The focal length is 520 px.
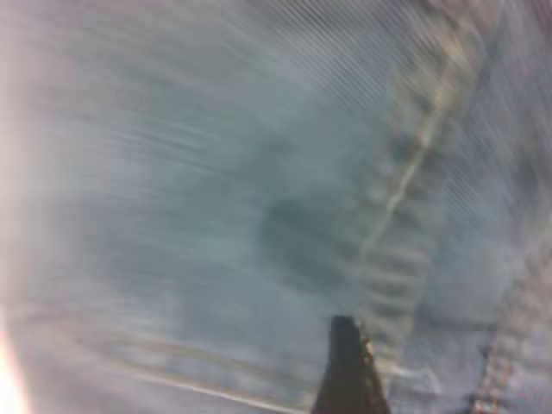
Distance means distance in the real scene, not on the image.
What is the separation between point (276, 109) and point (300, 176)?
26 millimetres

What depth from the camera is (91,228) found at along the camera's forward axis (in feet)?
0.64

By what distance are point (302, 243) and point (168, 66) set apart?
7.8cm

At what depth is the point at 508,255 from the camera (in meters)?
0.20

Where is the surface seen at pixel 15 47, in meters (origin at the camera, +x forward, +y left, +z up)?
(0.170, 0.082, 0.053)

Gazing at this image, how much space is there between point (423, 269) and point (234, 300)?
7.3cm

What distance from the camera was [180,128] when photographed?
0.18 meters

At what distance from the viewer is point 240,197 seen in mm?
188

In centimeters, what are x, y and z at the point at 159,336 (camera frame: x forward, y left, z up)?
(21.0, 4.4, -5.0)

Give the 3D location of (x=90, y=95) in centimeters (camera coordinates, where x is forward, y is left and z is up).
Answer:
(17.4, 5.9, 3.8)

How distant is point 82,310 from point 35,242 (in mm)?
32

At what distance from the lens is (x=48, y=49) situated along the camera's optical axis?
17.0 centimetres

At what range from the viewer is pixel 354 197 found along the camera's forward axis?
0.19 metres

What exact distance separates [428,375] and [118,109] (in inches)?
6.20

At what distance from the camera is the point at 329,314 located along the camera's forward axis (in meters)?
0.21

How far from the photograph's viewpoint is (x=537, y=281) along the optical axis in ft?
0.66

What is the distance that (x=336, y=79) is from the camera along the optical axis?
0.17 m

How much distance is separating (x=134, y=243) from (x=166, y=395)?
6.9 centimetres
